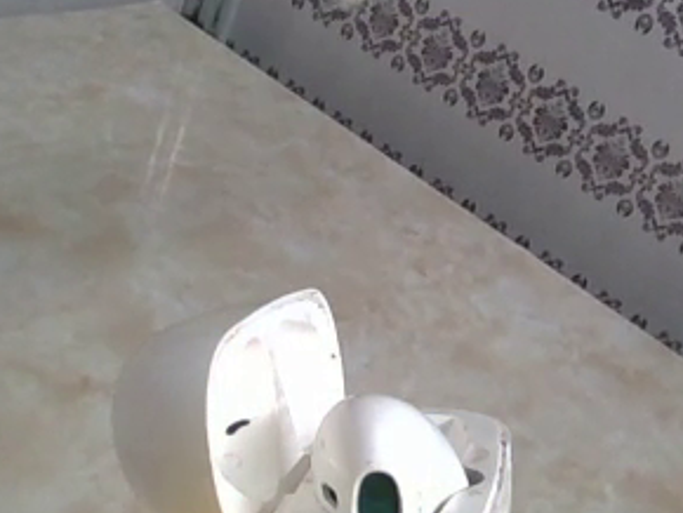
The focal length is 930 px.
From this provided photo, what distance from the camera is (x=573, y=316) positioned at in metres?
0.661

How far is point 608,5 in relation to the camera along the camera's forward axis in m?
0.707

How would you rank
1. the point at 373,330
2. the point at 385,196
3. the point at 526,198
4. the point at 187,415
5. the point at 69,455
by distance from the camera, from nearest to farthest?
the point at 187,415 → the point at 69,455 → the point at 373,330 → the point at 385,196 → the point at 526,198

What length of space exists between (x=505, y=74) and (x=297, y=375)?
70.5 centimetres

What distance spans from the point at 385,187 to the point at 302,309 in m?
0.621

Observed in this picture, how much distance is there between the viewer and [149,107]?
27.45 inches

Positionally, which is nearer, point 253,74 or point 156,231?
point 156,231

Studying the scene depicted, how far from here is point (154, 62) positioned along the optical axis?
761mm

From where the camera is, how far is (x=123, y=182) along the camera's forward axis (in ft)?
1.982

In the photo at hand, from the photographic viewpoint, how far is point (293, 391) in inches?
3.92

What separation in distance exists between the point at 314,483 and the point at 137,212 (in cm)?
51.4

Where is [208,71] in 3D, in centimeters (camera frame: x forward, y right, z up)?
(78.5, -11.1, 15.4)

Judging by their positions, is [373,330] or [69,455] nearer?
[69,455]

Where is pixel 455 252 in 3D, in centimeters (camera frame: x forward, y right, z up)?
(67.8, 8.4, 0.2)

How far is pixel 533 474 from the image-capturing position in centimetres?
50.8

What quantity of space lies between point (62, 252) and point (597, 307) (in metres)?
0.384

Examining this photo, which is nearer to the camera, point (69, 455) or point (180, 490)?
point (180, 490)

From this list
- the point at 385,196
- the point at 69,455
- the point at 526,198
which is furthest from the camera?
the point at 526,198

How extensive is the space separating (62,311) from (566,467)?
290 millimetres

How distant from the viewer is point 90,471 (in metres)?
0.408

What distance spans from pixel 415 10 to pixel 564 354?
1.133ft

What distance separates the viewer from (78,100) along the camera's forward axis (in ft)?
2.202

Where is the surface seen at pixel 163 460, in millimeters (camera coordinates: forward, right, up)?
(83, -16, -18)
